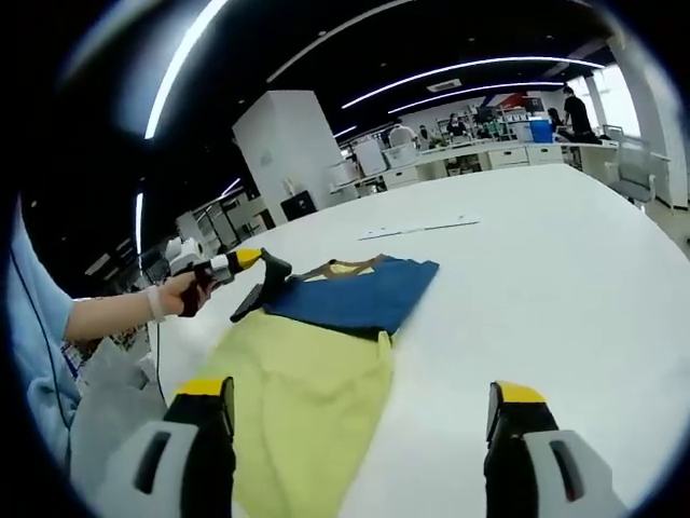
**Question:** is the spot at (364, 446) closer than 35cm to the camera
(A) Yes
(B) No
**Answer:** A

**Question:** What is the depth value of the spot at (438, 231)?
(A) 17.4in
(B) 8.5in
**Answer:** A

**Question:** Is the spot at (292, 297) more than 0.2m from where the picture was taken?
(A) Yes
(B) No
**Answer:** A

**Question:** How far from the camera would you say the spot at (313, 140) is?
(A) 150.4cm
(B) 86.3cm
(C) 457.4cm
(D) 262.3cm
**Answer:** D

